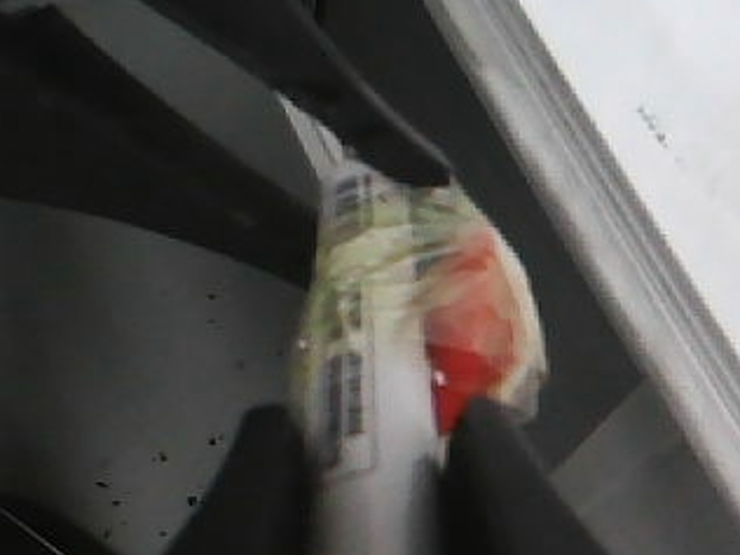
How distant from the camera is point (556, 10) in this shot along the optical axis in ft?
0.923

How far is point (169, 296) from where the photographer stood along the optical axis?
1230 millimetres

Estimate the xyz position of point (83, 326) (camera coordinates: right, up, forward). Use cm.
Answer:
(-30.0, -5.1, 121.5)

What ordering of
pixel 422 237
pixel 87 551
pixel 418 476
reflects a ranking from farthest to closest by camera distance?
pixel 87 551 → pixel 422 237 → pixel 418 476

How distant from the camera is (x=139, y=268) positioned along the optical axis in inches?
48.78

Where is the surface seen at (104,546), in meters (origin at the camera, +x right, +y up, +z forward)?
(-0.255, -0.256, 1.134)

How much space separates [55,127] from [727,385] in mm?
161

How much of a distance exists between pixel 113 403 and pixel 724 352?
0.996 metres

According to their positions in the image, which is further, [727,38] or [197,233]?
[727,38]

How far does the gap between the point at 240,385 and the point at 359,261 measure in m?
1.078

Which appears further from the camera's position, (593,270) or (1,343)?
(1,343)

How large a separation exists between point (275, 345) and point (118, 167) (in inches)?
41.29

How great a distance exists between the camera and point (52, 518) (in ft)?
3.748

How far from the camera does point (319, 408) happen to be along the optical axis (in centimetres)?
11.0

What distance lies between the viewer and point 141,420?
1.183m

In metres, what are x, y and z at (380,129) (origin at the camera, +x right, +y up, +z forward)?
(0.001, 0.021, 0.160)

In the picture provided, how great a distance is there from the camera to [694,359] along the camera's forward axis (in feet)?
0.856

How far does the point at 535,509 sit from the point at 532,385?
0.041m

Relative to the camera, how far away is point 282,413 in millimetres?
112

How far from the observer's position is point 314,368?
0.385 ft

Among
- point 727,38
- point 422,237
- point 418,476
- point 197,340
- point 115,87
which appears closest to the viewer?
point 418,476

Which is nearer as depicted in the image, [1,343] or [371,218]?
[371,218]

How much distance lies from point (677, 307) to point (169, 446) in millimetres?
963
